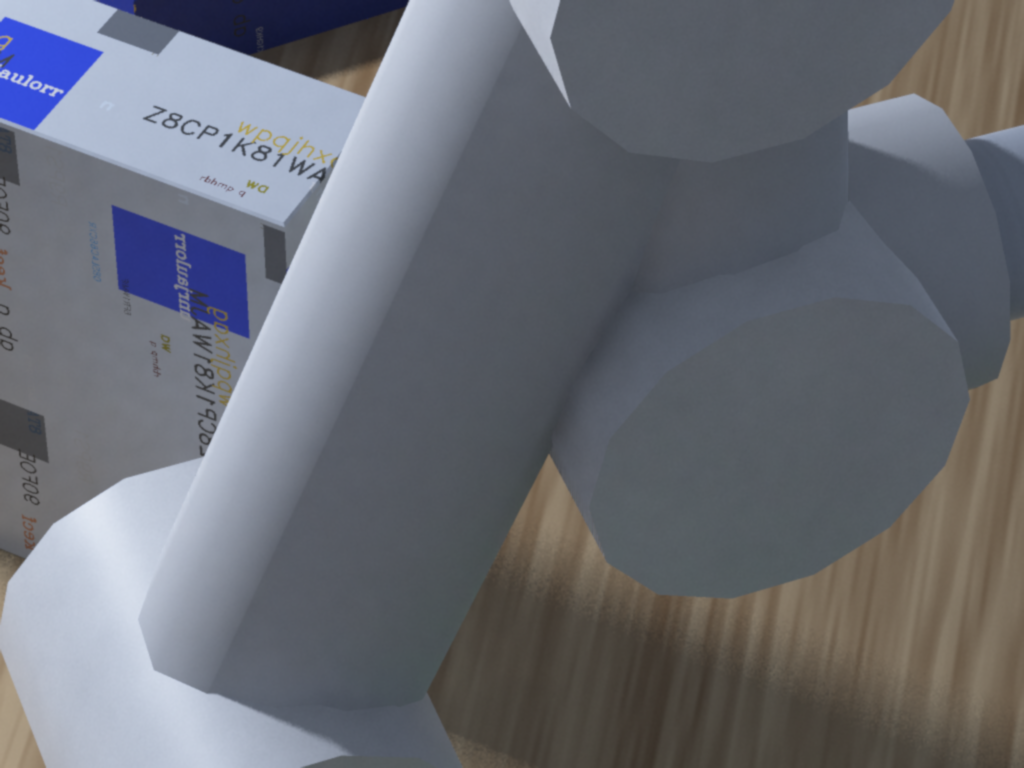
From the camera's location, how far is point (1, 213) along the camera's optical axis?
3.915 feet

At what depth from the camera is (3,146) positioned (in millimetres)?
1173

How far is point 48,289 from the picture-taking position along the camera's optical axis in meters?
1.206

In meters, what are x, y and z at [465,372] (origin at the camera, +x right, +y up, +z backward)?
(-0.011, 0.003, -1.004)

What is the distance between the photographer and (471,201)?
978mm

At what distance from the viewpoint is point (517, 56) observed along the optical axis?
3.134ft

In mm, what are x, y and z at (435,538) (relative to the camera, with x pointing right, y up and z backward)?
(-19, -38, -1037)

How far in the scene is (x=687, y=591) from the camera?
1.063 metres

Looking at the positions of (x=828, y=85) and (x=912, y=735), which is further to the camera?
(x=912, y=735)

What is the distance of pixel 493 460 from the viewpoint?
1.027 metres

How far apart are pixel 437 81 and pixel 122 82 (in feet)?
0.739

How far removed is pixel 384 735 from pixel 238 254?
157 millimetres

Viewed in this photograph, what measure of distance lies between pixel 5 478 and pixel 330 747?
0.831 feet

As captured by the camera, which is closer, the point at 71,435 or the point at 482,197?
the point at 482,197

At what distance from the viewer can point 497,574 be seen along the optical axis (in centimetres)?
129.9

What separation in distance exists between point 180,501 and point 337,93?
132 mm

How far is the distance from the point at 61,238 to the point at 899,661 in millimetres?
289

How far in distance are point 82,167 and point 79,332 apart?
68 millimetres

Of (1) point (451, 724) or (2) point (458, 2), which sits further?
(1) point (451, 724)

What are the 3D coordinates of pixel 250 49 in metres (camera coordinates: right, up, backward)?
(-0.091, 0.117, -1.466)

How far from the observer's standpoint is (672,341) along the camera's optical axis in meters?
1.006
